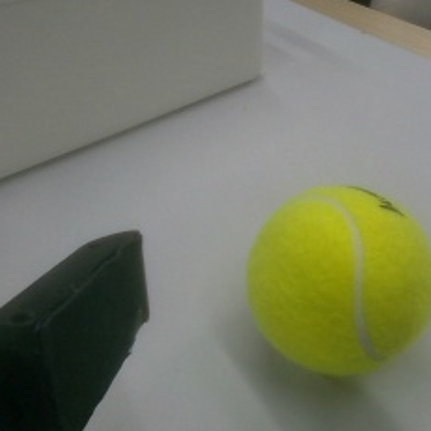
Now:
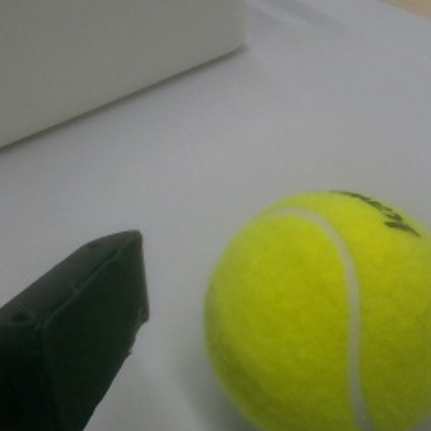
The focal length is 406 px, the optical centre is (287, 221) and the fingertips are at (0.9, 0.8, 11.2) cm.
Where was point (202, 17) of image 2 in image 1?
[226, 52]
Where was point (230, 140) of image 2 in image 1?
[249, 154]
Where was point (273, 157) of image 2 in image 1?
[287, 168]
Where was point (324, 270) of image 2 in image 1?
[337, 233]
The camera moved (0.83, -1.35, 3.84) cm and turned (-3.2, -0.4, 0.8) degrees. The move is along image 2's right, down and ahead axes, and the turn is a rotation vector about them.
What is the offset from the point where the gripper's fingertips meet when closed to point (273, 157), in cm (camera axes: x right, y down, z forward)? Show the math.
In image 1: (287, 168)
Lens distortion: small
Corrected for the turn = (287, 168) rotated by (3.2, 0.4, -0.8) degrees = (289, 145)
Shift in x = 289 - 273 = 16 px
Pixels from centre = 289 - 287 = 2 px
Depth = (focal length × move right - pixels from centre × move ahead) / shift = (406 × 0.83 - 2 × 3.84) / 16 = (336.98 - 7.68) / 16 = 329.3 / 16 = 20.6 cm
Right of the camera = (x - centre x) × depth / focal length = (273 - 287) × 20.6 / 406 = -0.7 cm
Down from the camera = (y - centre y) × depth / focal length = (157 - 221) × 20.6 / 406 = -3.2 cm
From the fingertips = (right, down, depth) - fingertips = (-0.7, -3.2, 20.6) - (0.9, 0.8, 11.2) = (-1.6, -4.0, 9.4) cm
Is that point where the fingertips would close? no
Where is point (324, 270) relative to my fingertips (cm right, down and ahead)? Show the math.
In image 1: (337, 233)
Lens distortion: small
Corrected for the turn = (337, 233) rotated by (3.2, 0.4, -0.8) degrees = (340, 210)
Shift in y = 210 - 270 = -60 px
Pixels from centre = 210 - 221 = -11 px
Depth = (focal length × move down - pixels from centre × move ahead) / shift = (406 × (-1.35) - (-11) × 3.84) / (-60) = (-548.1 - (-42.24)) / (-60) = -505.86 / (-60) = 8.4 cm
Right of the camera = (x - centre x) × depth / focal length = (324 - 287) × 8.4 / 406 = 0.8 cm
Down from the camera = (y - centre y) × depth / focal length = (270 - 221) × 8.4 / 406 = 1.0 cm
From the fingertips = (right, down, depth) - fingertips = (0.8, 1.0, 8.4) - (0.9, 0.8, 11.2) = (-0.1, 0.2, -2.8) cm
Is that point where the fingertips would close? maybe
